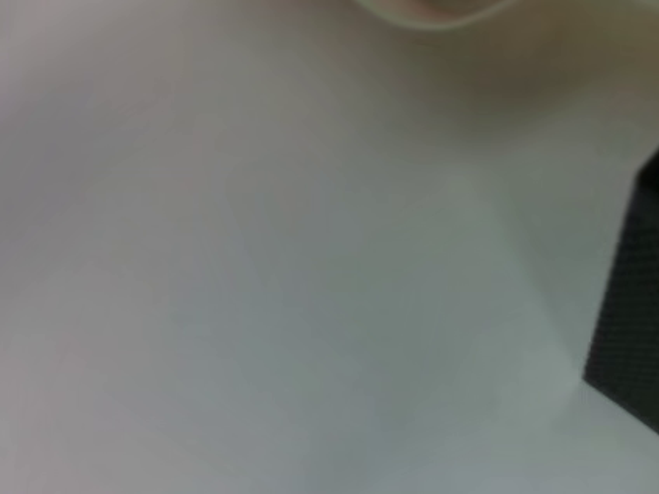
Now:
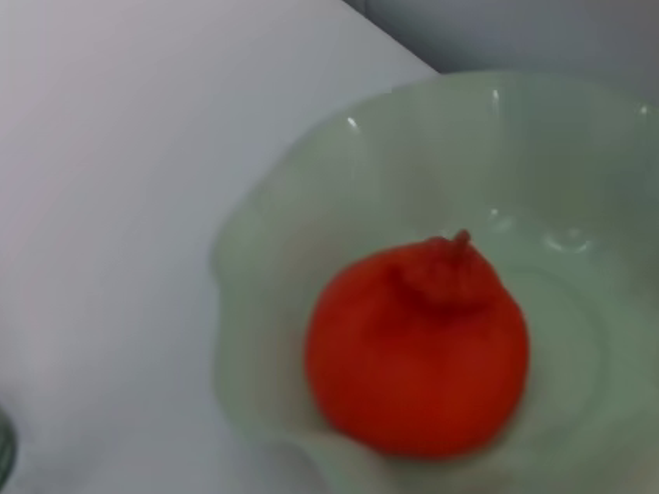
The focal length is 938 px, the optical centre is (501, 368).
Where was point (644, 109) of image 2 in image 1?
out of view
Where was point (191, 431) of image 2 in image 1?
out of view
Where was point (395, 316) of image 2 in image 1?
out of view
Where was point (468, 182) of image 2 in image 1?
out of view
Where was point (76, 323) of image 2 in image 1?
out of view
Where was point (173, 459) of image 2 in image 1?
out of view
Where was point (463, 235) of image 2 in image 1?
out of view
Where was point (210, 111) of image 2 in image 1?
out of view
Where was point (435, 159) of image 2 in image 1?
out of view
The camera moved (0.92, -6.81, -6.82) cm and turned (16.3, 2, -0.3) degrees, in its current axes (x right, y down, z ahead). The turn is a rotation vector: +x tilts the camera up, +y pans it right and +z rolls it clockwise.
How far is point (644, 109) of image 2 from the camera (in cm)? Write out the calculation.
Match in image 1: out of view, so can't triangulate
Depth by eye ≈ 39.9 cm
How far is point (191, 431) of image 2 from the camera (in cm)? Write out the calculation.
Match in image 1: out of view, so can't triangulate
Depth by eye ≈ 37.4 cm
